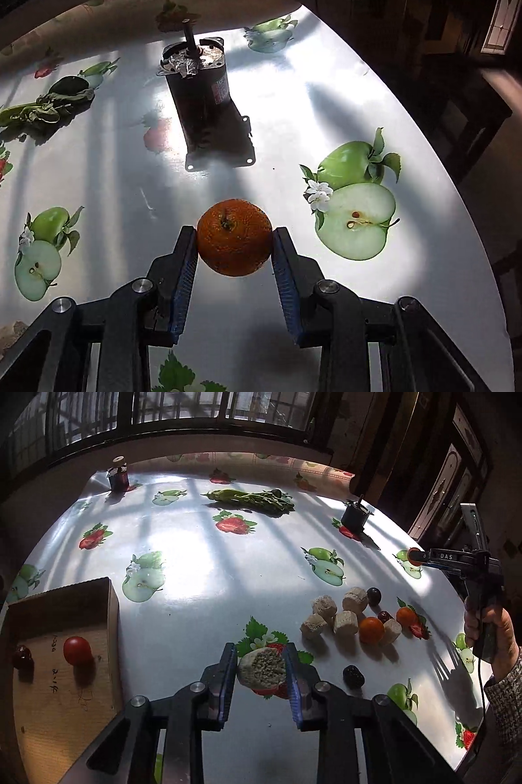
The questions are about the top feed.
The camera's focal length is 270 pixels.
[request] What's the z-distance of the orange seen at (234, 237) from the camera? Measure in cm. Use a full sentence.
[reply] From the lens, the orange seen at (234, 237) is about 11 centimeters away.
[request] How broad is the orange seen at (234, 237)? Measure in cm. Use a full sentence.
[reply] The real-world width of the orange seen at (234, 237) is close to 3 centimeters.
